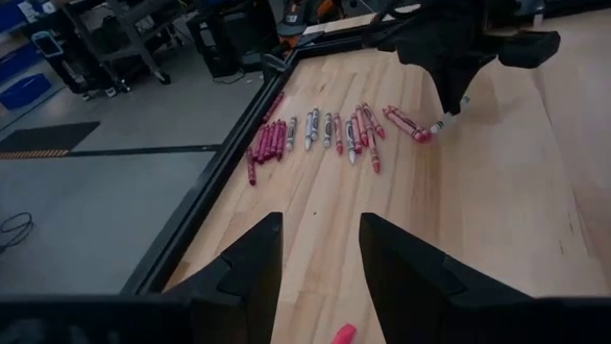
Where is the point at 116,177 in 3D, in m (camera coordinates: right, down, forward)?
(-1.300, 0.039, 2.275)

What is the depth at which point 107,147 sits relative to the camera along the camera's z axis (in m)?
2.669

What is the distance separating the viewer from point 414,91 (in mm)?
499

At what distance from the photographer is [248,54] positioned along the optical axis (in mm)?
2827

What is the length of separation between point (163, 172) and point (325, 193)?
1974mm

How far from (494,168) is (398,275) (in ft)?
1.073

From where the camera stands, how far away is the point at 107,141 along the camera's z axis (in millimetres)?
2757

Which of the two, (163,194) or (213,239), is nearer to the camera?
(213,239)

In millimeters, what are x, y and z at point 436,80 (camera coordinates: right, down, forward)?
(151, -106, 392)

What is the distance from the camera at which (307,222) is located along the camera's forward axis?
37.2cm

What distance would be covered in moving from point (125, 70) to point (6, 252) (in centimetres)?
224.5

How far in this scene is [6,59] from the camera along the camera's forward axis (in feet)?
14.178

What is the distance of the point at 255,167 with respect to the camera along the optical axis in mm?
475

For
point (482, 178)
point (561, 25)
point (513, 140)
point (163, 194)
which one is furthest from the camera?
point (163, 194)

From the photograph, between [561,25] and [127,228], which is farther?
[127,228]

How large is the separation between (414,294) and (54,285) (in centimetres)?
212.3

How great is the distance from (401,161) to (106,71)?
395.0 centimetres

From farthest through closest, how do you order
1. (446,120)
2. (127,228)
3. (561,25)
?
1. (127,228)
2. (561,25)
3. (446,120)

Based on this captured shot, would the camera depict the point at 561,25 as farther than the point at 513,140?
Yes

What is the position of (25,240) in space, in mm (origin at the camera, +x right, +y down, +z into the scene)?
(-1747, 426, 2043)

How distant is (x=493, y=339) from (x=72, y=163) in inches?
127.30

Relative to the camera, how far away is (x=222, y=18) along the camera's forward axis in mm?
2677

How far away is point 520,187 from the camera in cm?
32.7
